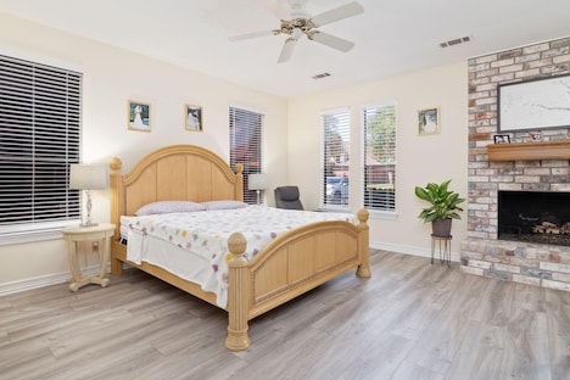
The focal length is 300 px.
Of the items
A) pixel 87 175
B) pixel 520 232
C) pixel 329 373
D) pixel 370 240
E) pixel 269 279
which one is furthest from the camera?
pixel 370 240

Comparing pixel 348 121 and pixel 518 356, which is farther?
pixel 348 121

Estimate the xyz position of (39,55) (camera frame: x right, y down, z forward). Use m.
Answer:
(-2.62, -1.44, 2.99)

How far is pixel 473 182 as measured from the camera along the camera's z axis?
166 inches

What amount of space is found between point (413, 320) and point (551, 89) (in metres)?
3.25

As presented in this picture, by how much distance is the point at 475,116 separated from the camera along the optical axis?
13.8 feet

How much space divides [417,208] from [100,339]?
4303mm

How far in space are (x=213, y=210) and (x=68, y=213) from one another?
171 cm

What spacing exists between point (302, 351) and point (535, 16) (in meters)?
3.83

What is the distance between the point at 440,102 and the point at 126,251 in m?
4.66

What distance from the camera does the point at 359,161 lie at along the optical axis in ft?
17.5

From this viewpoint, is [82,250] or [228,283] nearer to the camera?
[228,283]

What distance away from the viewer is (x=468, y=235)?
4.28 m

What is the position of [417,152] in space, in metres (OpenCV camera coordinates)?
(2.00, -0.58, 4.72)

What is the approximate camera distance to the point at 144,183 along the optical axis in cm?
378

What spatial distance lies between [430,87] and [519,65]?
3.32ft

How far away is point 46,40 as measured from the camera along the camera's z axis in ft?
9.95

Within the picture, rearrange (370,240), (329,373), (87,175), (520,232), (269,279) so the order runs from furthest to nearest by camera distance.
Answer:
1. (370,240)
2. (520,232)
3. (87,175)
4. (269,279)
5. (329,373)

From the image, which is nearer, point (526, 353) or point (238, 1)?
point (526, 353)

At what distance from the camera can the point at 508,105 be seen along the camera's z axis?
3953 mm

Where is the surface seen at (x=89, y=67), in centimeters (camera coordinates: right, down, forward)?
(-232, -145, 336)

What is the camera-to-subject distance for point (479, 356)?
215cm

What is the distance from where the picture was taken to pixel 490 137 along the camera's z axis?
4091 millimetres
